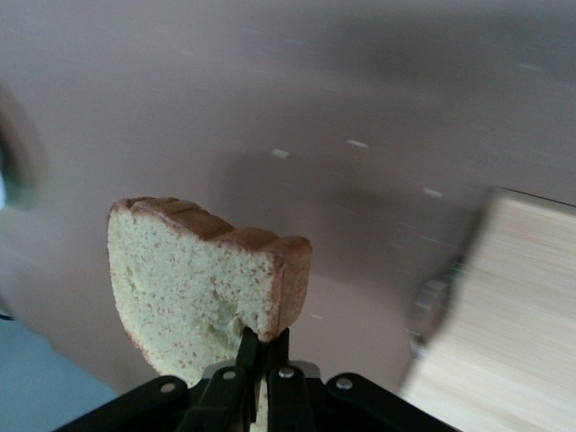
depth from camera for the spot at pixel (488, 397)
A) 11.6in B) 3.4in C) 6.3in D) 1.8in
A
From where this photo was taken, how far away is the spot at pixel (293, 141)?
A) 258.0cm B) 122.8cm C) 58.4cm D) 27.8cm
D
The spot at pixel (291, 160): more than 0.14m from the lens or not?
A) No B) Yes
B
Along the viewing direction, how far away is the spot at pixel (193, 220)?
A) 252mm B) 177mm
B
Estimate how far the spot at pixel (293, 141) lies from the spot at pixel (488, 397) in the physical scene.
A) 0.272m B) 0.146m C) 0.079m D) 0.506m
A
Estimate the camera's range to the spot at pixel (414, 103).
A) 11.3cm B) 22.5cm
B
